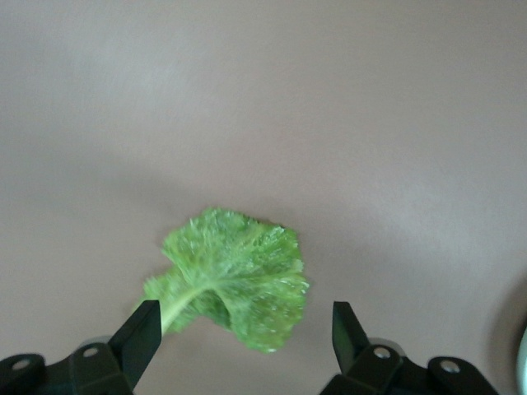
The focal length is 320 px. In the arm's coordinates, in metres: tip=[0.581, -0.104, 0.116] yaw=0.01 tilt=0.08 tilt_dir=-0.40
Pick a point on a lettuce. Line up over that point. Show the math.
Lettuce: at (235, 281)
Spot straight below the gripper: (244, 258)
Offset right in the picture ≈ -0.008 m
Offset up in the picture ≈ -0.018 m
Picture right, in the arm's axes = (cos(yaw), sin(yaw)) = (cos(0.01), sin(0.01)) = (1.000, 0.010)
Picture up, in the arm's axes = (-sin(yaw), cos(yaw)) = (-0.010, 1.000)
Move = offset right × picture right + offset up × picture up = -0.008 × (1.000, 0.010) + (-0.018) × (-0.010, 1.000) = (-0.008, -0.018) m
Target = tip + move = (0.581, -0.104) + (-0.008, -0.018) = (0.573, -0.122) m
Length of the move = √((-0.008)² + (-0.018)²) = 0.01970 m
Already lined up (within 0.02 m)? 0.01970 < 0.02, so yes
